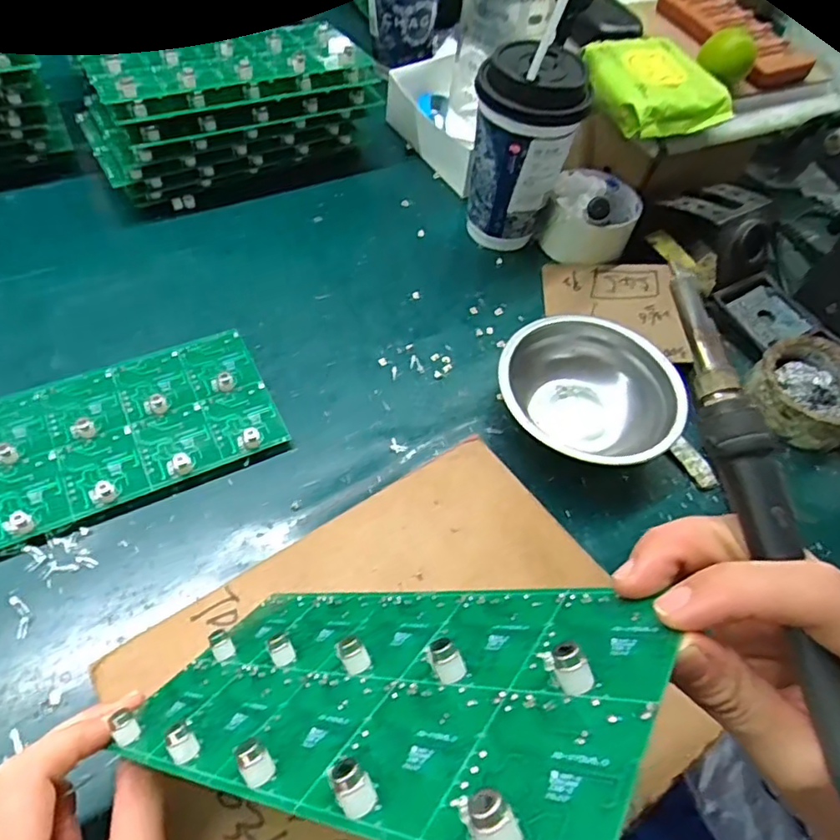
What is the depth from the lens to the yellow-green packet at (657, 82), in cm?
51.3
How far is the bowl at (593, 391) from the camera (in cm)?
42.4
